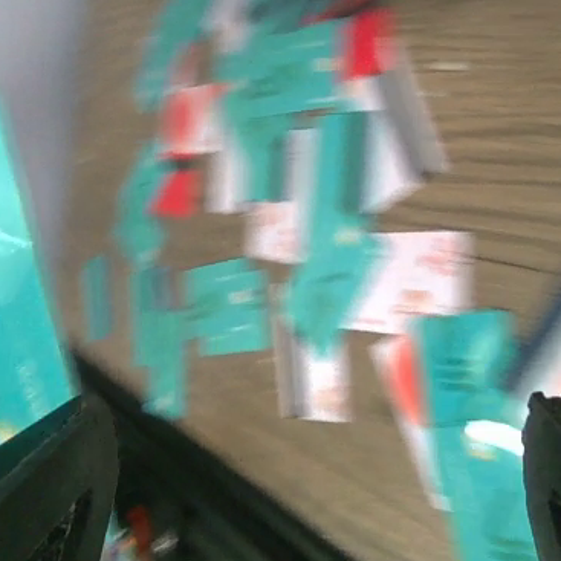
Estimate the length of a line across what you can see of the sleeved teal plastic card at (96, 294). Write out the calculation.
True span ~ 8.4 cm
Edges: (94, 259), (99, 340)
Span in pixels = sqrt((99 - 94)**2 + (340 - 259)**2) = 81 px
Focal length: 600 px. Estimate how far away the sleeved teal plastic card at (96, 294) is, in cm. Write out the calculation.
Distance from the camera = focal length * true span / span in pixels = 600 * 8.4 / 81 = 62.2 cm
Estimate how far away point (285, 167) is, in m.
0.39
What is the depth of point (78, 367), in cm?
64.9
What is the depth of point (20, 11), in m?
0.71
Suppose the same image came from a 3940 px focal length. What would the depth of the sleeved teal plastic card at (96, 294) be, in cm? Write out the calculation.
Distance from the camera = focal length * true span / span in pixels = 3940 * 8.4 / 81 = 408.6 cm
